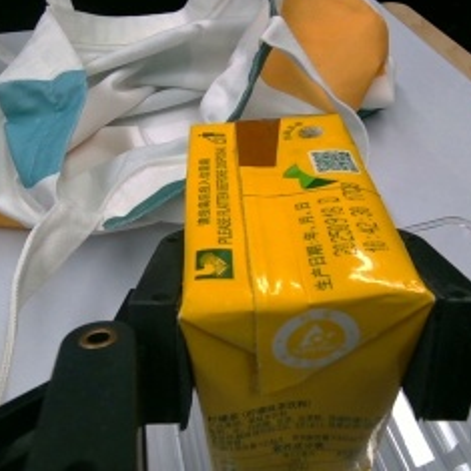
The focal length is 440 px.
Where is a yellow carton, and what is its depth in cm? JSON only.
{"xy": [307, 299], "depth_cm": 6.2}
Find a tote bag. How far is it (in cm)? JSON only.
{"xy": [163, 71], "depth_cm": 38.6}
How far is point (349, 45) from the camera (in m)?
0.33
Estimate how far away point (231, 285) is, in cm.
6.4
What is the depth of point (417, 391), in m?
0.08
